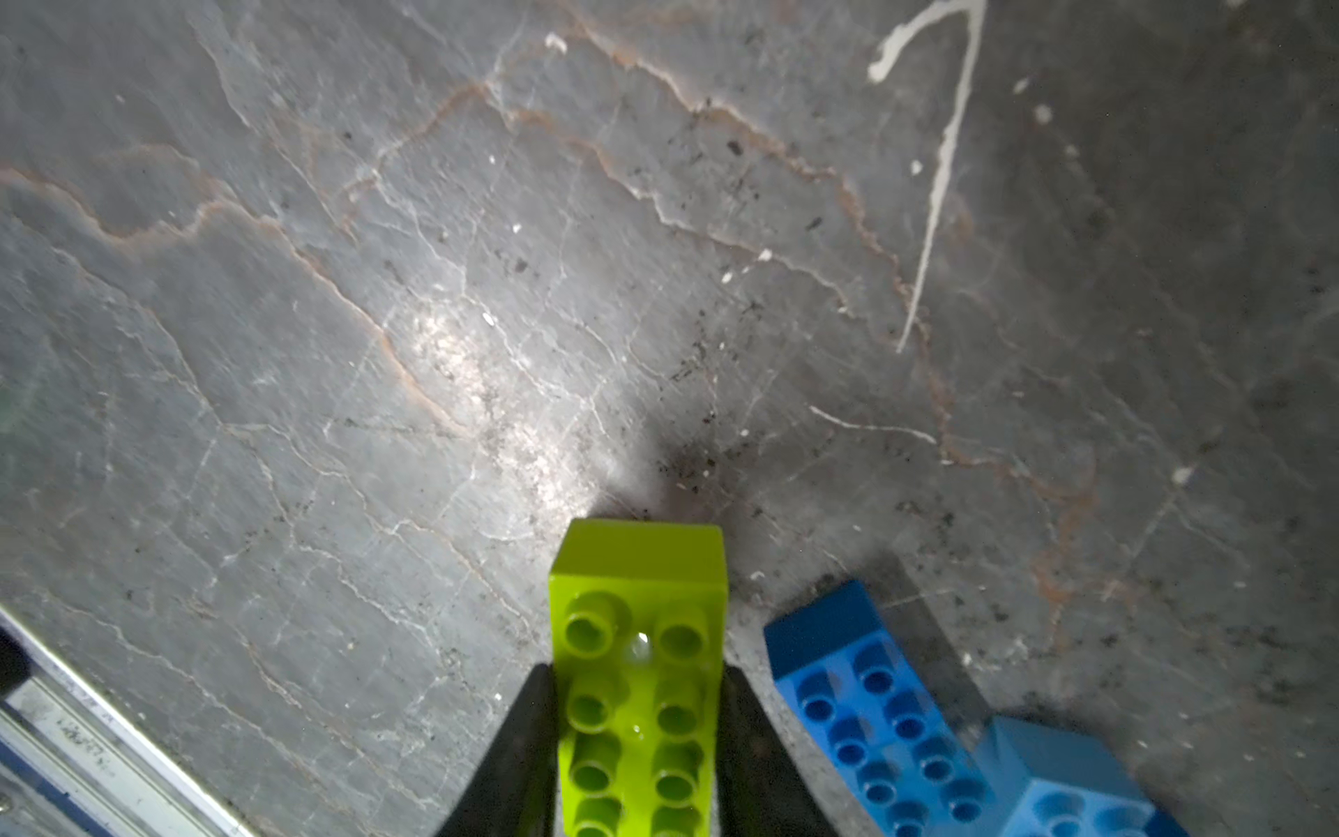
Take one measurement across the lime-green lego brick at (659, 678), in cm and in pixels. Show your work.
Physical size ≈ 3.0 cm
Opposite edges: (557, 678), (720, 678)
Size in pixels = 720 − 557 = 163 px
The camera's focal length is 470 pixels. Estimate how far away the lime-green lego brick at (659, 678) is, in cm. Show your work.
Depth = focal length × physical size / size in pixels = 470 × 3.0 / 163 = 8.7 cm
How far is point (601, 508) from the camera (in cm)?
13.3
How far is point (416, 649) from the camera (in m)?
0.15
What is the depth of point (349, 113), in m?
0.11
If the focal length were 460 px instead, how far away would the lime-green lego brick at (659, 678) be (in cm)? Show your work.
Depth = focal length × physical size / size in pixels = 460 × 3.0 / 163 = 8.5 cm
